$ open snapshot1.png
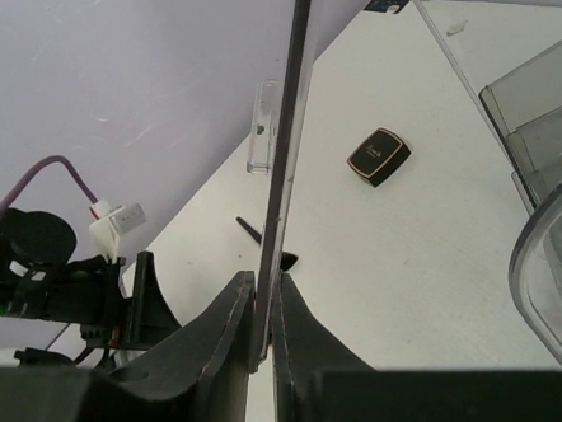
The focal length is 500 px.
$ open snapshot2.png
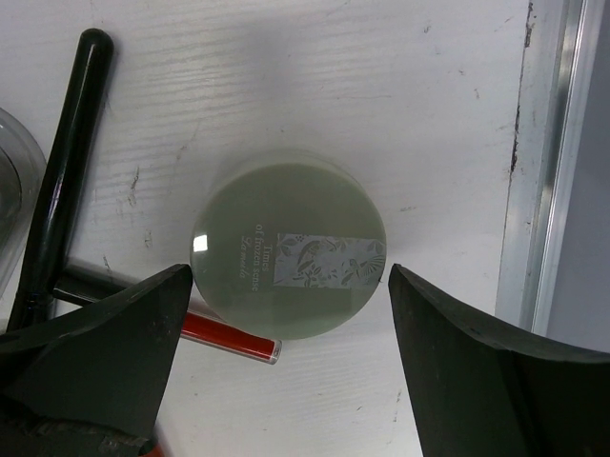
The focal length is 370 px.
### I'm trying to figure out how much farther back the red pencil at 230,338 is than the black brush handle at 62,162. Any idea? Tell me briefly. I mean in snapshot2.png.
About 3.7 cm further away.

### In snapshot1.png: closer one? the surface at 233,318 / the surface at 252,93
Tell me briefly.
The surface at 233,318 is nearer.

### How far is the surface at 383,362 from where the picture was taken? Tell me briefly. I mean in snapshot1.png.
Somewhere near 8.0 cm.

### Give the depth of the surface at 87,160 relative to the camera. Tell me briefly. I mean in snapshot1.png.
The camera is 85.4 cm from the surface at 87,160.

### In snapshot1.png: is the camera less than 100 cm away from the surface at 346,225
Yes.

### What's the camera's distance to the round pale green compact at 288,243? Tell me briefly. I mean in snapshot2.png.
That's 13.5 cm.

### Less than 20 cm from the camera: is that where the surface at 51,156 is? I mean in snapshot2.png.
Yes.

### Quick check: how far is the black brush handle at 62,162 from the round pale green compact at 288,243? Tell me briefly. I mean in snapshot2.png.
Just about 9.1 cm.

